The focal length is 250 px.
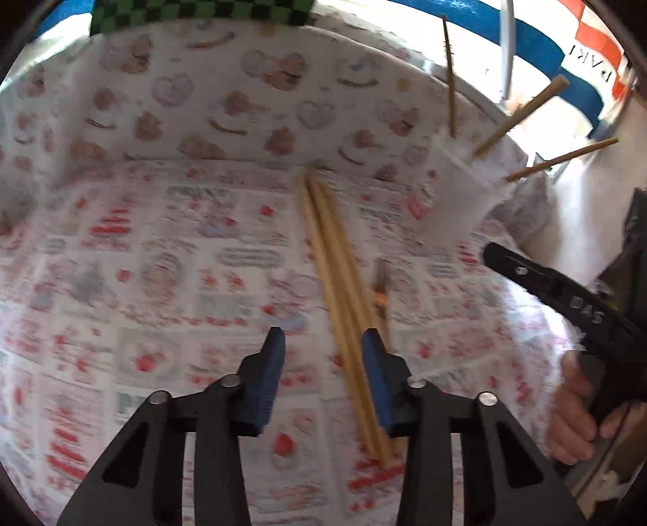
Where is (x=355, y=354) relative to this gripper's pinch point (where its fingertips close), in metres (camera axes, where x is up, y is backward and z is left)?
(-0.015, -0.009, -0.020)

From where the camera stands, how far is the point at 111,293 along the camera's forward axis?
10.9 cm

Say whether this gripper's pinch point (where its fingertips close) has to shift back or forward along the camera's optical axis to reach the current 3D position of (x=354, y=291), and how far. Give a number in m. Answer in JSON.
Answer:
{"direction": "forward", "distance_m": 0.036}

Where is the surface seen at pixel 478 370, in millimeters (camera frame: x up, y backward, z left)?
(-82, -161, -128)

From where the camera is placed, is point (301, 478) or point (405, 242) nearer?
point (301, 478)

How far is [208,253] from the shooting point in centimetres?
15.1

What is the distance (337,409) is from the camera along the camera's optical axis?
4.67 inches

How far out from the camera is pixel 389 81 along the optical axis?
173 mm

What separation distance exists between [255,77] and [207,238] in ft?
0.449

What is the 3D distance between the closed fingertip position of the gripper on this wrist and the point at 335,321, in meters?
0.021

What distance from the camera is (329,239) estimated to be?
190 mm

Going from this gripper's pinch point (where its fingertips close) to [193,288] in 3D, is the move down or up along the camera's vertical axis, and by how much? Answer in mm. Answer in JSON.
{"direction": "up", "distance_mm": 24}

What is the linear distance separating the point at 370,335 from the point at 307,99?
0.643 ft

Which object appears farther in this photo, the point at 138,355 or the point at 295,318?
the point at 295,318

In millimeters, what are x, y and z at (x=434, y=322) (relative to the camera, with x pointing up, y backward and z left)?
(-41, -177, -87)

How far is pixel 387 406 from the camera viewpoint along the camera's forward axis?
7.0 cm

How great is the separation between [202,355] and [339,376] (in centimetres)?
7.6

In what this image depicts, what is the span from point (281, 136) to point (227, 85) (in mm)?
74

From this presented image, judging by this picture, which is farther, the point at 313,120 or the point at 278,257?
the point at 313,120

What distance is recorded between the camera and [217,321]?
127 mm

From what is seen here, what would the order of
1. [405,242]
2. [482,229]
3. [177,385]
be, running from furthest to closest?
[482,229]
[405,242]
[177,385]

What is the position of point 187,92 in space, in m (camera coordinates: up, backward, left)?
(0.146, -0.143, 0.110)

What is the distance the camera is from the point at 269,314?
14.1 cm

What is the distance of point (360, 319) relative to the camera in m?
0.154

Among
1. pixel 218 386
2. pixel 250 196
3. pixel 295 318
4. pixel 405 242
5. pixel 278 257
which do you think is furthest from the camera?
pixel 405 242

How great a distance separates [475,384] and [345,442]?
4.59 inches

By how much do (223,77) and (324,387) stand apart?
0.763ft
